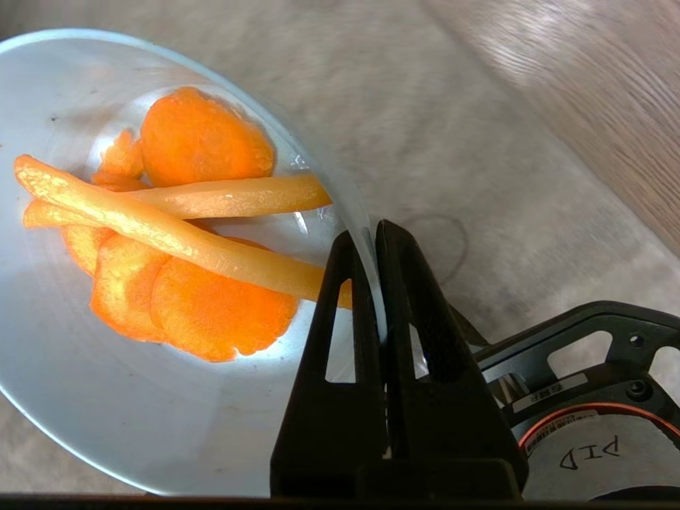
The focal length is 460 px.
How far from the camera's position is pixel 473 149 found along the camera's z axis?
690mm

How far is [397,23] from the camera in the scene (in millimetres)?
647

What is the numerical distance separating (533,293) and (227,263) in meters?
0.699

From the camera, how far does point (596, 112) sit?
2.149ft

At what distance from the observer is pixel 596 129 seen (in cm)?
66.1

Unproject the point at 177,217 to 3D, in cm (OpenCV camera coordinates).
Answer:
(-4.8, -1.1, 13.5)

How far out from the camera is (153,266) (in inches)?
5.52

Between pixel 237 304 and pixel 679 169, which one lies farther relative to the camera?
pixel 679 169

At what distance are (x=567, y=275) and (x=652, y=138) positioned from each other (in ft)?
0.765

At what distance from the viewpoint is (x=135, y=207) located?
0.434 ft

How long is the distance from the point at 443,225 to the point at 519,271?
14.6 cm

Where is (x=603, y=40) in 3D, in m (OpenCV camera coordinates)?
(0.363, -0.297, 0.627)

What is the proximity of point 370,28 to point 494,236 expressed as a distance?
14.44 inches

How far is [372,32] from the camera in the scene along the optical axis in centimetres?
65.5

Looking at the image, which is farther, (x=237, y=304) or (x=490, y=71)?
(x=490, y=71)

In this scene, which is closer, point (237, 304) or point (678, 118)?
point (237, 304)

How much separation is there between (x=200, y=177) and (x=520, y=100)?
0.634 meters

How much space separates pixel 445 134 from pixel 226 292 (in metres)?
0.612

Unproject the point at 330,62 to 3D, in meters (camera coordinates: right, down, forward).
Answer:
(-0.015, -0.285, 0.676)

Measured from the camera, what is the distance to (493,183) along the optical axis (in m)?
0.703

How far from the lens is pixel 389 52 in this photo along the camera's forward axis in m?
0.660
